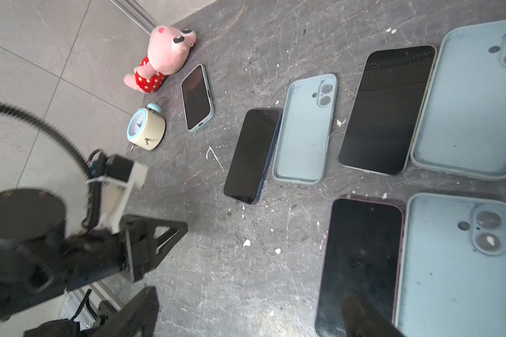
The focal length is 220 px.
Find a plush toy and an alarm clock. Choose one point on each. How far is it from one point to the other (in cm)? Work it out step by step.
Plush toy: at (157, 57), depth: about 51.2 cm
Alarm clock: at (146, 129), depth: about 49.9 cm
Offset in the image plane: about 16.5 cm
Depth offset = 51.2 - 49.9 = 1.3 cm
Straight-line distance = sqrt(offset in the image plane^2 + depth offset^2) = sqrt(16.5^2 + 1.3^2) = 16.6 cm
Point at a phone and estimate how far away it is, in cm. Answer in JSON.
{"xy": [195, 96], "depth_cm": 48.0}
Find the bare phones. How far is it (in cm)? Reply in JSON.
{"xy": [359, 265], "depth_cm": 23.0}
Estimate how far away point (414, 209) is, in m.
0.221
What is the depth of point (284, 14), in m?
0.402
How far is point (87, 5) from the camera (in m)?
0.602
